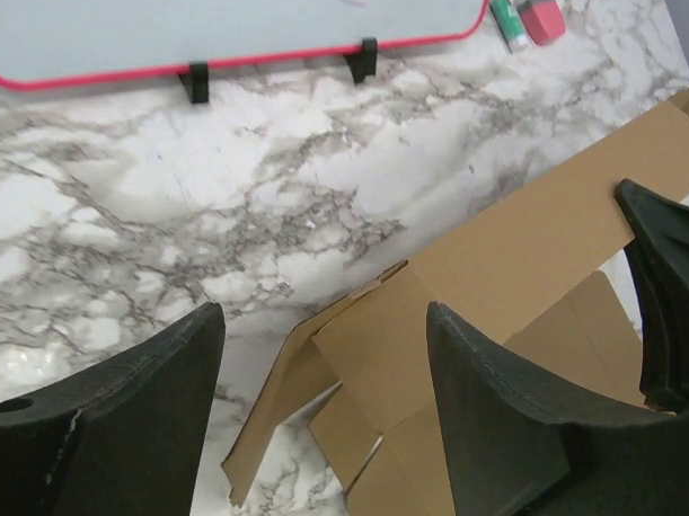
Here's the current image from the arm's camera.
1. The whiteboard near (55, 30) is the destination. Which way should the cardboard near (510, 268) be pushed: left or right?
left
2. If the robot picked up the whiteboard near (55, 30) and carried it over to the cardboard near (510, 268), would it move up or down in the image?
down
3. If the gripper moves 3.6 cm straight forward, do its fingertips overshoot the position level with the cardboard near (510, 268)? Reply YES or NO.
NO
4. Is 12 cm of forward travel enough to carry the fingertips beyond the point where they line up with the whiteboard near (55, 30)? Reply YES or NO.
NO
